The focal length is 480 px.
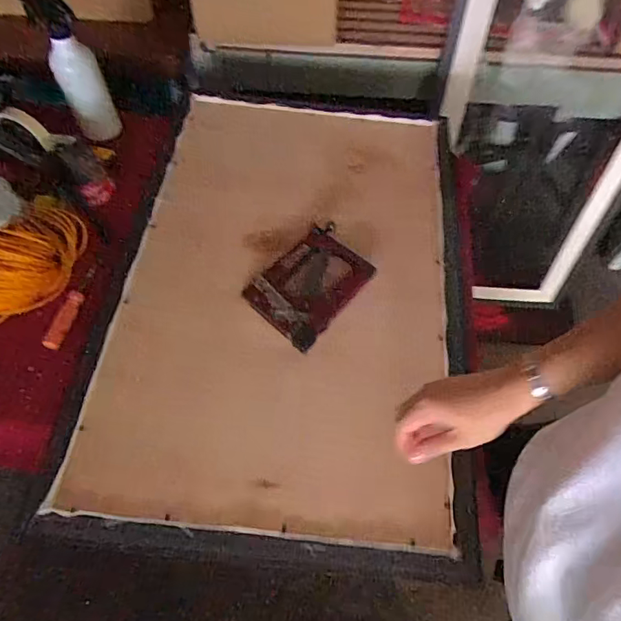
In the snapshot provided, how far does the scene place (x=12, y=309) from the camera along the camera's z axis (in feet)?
2.214

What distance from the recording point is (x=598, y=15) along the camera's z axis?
38.83 inches

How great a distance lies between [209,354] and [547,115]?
1.041 meters

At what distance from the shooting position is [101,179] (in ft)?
2.519

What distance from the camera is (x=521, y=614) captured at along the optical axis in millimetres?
461

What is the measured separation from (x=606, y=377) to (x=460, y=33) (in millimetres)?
824

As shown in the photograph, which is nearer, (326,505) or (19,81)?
(326,505)

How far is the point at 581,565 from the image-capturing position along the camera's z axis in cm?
37.0

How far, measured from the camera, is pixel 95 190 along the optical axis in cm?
77.7

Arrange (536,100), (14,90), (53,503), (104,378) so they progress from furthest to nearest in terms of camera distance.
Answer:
1. (536,100)
2. (14,90)
3. (104,378)
4. (53,503)

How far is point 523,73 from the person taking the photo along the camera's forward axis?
3.516 ft

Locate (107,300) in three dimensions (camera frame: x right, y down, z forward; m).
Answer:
(-0.298, -0.014, 0.717)

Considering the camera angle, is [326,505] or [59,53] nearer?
[326,505]

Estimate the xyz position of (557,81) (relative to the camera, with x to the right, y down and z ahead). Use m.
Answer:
(0.560, -0.518, 1.080)

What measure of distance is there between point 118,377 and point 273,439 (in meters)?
0.223

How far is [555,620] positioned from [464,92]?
1038 millimetres

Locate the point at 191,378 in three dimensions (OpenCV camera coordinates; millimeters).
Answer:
(-159, 91, 650)

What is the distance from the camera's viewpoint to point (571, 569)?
382 millimetres

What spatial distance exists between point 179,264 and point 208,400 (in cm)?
21.7

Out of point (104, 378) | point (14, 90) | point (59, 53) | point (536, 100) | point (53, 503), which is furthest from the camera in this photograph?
point (536, 100)

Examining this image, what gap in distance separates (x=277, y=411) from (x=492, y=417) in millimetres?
275

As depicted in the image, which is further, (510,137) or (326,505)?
(510,137)

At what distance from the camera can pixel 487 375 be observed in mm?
481
